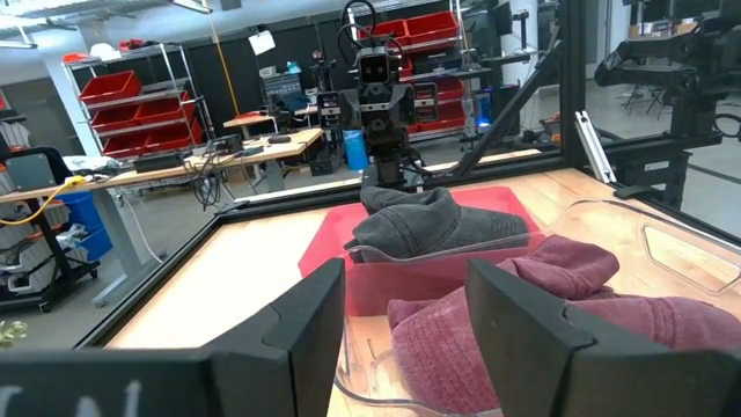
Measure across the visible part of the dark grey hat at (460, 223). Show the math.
Real span ≈ 18.7 cm
Edges: (363, 222), (526, 224)
Apparent span = sqrt((526 - 363)^2 + (224 - 222)^2) = 163 px
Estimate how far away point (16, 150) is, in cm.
252.7
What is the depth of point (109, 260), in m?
3.142
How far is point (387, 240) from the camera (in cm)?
38.2
